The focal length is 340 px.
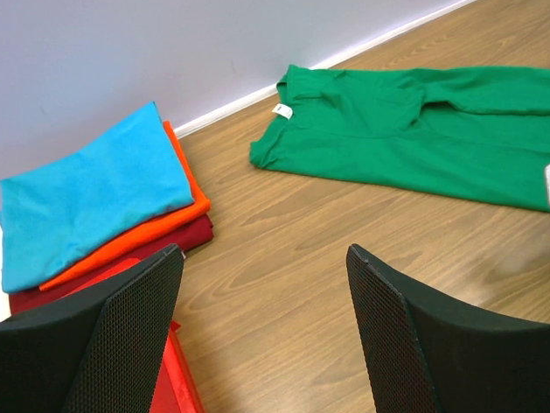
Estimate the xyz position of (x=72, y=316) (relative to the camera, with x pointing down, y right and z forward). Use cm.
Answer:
(2.4, -4.4, 7.4)

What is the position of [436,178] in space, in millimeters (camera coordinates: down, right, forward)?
(-36, 212, 447)

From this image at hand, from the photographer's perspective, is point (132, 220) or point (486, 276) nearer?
point (486, 276)

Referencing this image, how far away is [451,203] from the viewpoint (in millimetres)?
430

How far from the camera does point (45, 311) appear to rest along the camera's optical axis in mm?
79

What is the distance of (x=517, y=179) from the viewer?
422 millimetres

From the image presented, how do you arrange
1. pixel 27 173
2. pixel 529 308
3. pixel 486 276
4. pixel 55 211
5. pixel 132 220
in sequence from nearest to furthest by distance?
1. pixel 529 308
2. pixel 486 276
3. pixel 132 220
4. pixel 55 211
5. pixel 27 173

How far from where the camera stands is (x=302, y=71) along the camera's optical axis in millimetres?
615

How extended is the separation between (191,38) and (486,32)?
0.515 metres

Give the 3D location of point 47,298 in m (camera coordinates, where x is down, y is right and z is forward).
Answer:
(0.113, -0.279, 0.416)

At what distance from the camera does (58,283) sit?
1.360 feet

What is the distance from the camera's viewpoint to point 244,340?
0.388m

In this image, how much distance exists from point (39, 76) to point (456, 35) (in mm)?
694

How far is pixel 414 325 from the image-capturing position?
77 mm

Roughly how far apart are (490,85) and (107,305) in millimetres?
612

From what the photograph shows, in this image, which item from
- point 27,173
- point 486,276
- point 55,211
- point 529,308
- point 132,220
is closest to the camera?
point 529,308

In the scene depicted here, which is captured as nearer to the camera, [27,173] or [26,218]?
[26,218]

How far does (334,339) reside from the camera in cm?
36.8

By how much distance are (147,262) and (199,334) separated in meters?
0.314

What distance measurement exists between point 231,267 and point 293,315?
105 millimetres

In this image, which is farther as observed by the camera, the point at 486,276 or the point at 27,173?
the point at 27,173

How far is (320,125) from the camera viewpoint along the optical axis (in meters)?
0.547

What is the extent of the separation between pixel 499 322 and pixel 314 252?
1.204 feet
